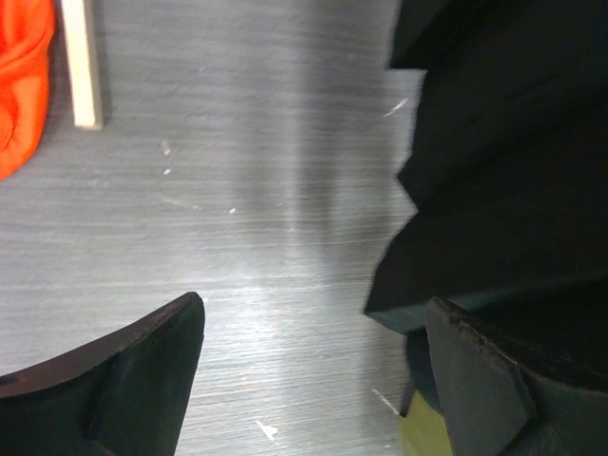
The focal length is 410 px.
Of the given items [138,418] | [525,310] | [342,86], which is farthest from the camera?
[342,86]

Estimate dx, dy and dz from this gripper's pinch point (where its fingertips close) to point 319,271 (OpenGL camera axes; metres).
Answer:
(0.009, -0.017, -0.194)

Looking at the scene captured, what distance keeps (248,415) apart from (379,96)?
288 mm

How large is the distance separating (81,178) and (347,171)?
0.652 ft

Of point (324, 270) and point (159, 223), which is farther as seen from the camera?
point (324, 270)

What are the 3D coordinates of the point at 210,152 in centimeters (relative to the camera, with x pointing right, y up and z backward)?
(-7.0, 5.7, -31.4)

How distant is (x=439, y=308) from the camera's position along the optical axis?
13.0 centimetres

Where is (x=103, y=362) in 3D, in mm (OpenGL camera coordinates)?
(-38, -26, -80)

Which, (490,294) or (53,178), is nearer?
(490,294)

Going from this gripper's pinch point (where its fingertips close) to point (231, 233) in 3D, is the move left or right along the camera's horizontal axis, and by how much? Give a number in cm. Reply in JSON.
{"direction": "left", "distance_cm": 6.1}

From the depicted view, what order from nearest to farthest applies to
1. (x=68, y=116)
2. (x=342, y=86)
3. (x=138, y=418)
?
(x=138, y=418)
(x=68, y=116)
(x=342, y=86)

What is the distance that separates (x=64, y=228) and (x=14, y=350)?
0.095 m

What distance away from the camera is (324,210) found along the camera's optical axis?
13.30 inches

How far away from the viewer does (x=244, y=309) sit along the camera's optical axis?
334mm

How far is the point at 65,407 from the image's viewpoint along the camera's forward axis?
0.216 feet

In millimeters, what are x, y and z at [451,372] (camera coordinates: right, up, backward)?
(43, -42, -117)

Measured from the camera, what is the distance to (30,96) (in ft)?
0.844

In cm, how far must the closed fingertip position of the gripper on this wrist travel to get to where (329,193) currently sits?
19.5

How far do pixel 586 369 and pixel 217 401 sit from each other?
1.027 feet

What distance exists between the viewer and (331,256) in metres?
0.344

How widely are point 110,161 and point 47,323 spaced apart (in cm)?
12.7

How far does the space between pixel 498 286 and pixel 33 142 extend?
0.952ft

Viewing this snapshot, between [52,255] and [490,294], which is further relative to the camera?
[52,255]

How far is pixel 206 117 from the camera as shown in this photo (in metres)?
0.311

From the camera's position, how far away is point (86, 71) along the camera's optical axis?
0.900ft

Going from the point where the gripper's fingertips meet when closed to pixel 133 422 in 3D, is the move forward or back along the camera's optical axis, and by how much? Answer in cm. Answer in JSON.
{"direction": "back", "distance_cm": 5.9}

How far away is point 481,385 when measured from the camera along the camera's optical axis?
9.6cm
